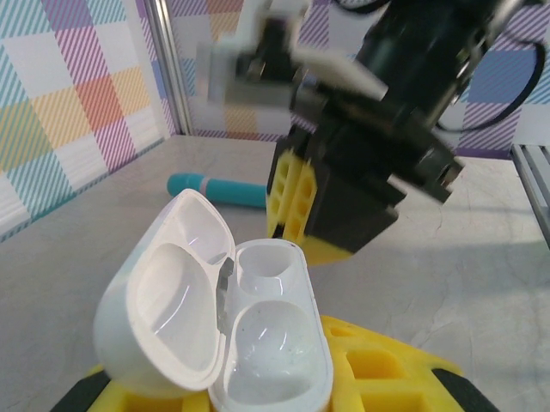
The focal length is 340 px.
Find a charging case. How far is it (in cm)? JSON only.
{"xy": [199, 313], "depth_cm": 7.3}
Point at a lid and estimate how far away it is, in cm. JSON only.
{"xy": [157, 293], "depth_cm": 6.6}
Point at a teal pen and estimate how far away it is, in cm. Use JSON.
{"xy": [232, 192], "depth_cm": 50.6}
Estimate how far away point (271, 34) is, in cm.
12.7
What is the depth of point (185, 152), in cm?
73.0
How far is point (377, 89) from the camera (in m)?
0.15
